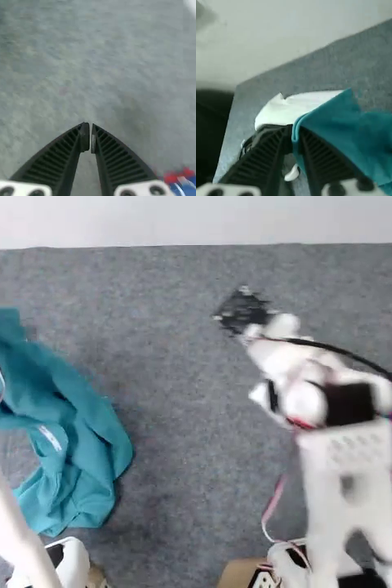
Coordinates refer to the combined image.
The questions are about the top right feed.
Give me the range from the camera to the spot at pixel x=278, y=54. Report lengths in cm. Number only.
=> 56.4
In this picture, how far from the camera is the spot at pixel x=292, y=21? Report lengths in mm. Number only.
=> 461
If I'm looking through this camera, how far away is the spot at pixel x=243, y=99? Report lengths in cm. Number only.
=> 61.6
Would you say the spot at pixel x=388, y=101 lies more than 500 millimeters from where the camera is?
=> no
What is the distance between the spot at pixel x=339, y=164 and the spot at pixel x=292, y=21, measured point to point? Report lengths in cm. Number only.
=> 43.4
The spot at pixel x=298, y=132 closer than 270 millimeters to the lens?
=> yes
